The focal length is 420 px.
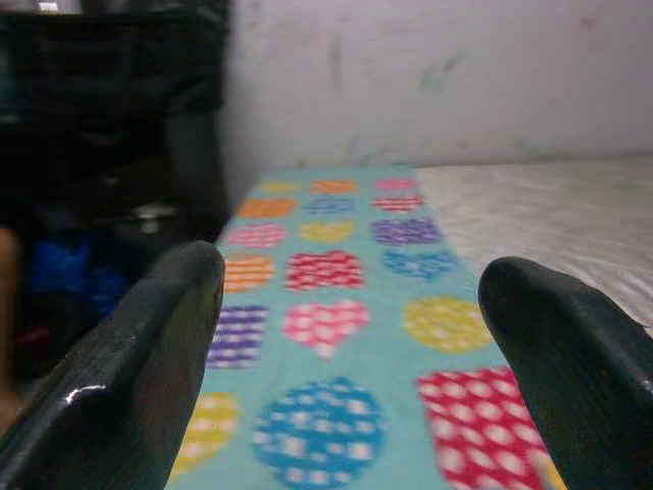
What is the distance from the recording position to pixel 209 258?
0.091 meters

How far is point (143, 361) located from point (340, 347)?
19.22 inches

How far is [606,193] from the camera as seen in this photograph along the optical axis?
1024 millimetres

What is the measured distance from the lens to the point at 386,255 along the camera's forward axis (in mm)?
774

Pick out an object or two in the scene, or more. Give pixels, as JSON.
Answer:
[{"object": "pale wall", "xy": [429, 72]}]

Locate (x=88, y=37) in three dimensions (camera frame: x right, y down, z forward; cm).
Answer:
(-53.4, -45.6, 90.4)

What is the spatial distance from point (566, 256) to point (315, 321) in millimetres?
472

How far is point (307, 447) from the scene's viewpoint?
1.298 feet

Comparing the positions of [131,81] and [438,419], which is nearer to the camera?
[438,419]

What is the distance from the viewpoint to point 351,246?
2.686 ft

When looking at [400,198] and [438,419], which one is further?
[400,198]

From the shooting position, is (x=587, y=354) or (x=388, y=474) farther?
(x=388, y=474)

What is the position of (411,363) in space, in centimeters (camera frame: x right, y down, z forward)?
(9.5, 14.2, 49.7)

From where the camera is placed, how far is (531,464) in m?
0.368

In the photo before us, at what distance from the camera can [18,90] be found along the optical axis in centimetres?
95.9

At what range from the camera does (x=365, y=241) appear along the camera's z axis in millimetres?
836

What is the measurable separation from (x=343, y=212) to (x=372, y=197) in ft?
0.431

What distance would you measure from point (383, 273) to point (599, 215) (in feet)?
1.756
